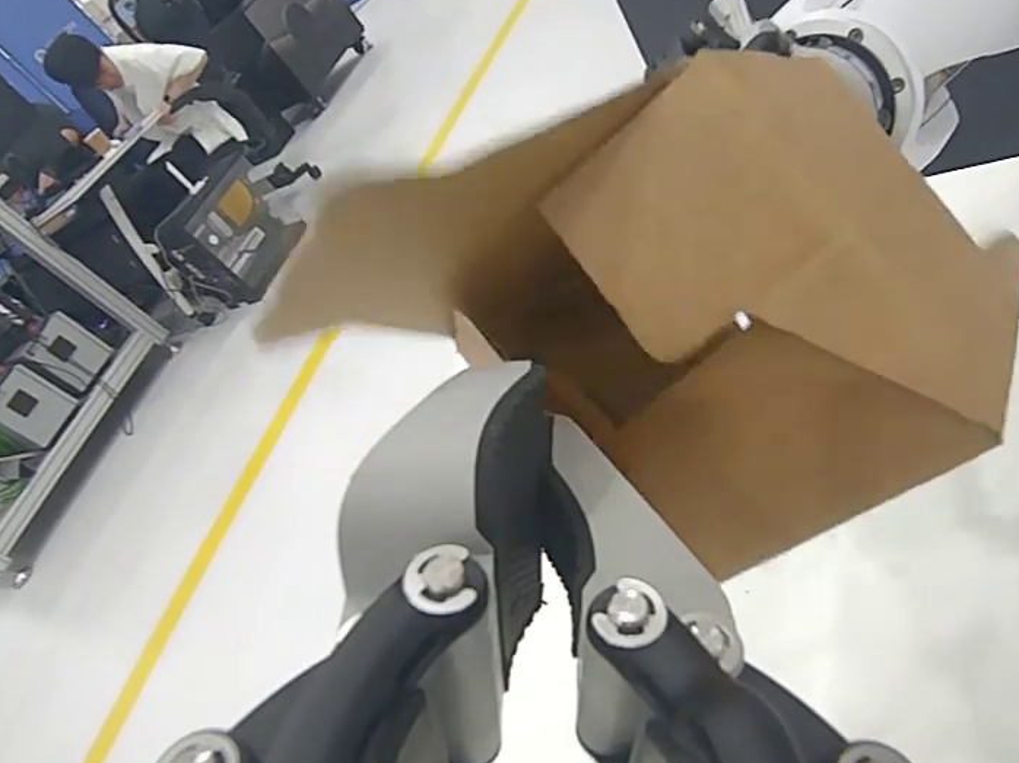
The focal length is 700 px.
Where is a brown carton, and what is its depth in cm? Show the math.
Location: (606, 247)
Opposite edges: (471, 163), (998, 436)
Span in the image = √((998 - 471)² + (436 - 163)²) = 594 px
Actual span ≈ 9.4 cm
Depth = focal length · actual span / span in the image = 700 · 9.4 / 594 = 11.1 cm
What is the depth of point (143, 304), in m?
3.121
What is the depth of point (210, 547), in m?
2.041
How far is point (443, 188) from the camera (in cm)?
10.5
